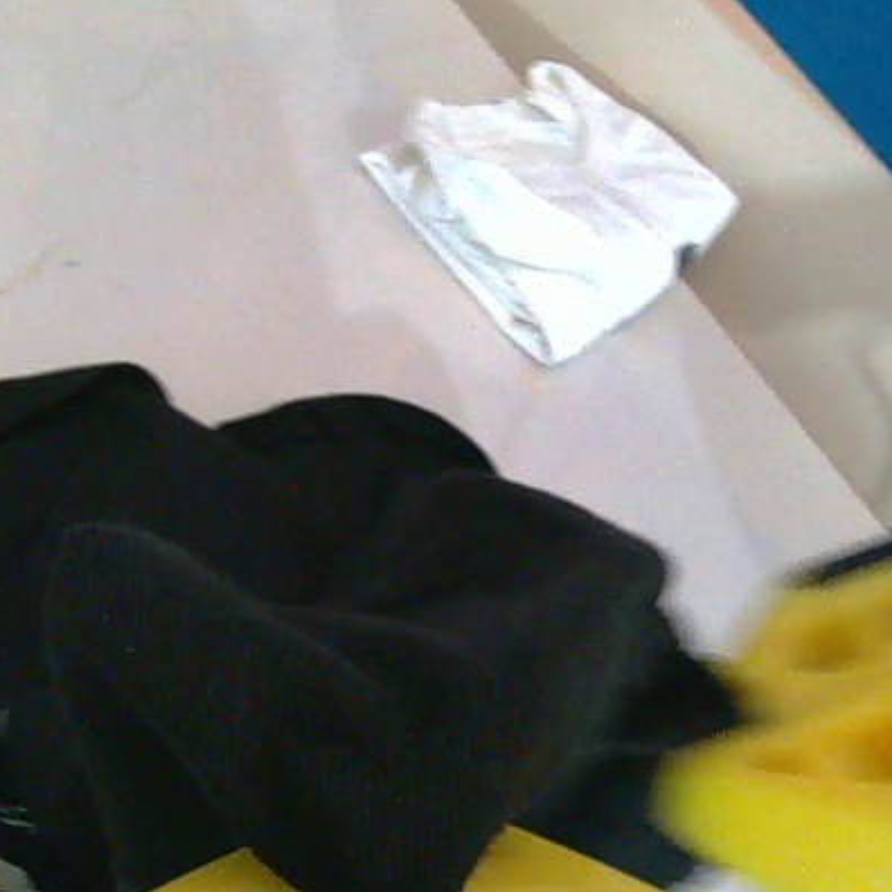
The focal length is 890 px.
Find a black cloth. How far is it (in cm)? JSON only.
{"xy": [305, 665], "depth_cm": 8.4}
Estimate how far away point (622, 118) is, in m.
0.61
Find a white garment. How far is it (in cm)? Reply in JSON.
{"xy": [550, 194], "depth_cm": 49.8}
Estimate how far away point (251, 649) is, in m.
0.09
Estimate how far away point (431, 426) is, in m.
0.43
